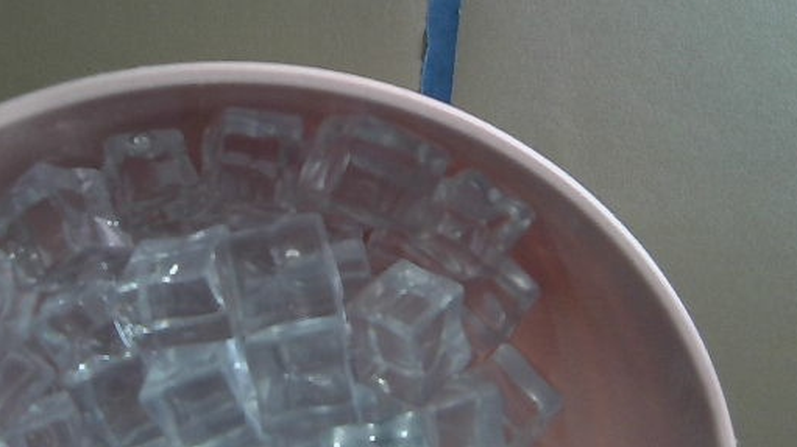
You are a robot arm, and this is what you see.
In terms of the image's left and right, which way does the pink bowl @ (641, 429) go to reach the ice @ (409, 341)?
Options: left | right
left
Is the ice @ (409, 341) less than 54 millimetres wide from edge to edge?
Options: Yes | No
Yes
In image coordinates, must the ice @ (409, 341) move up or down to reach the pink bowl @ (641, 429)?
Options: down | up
down
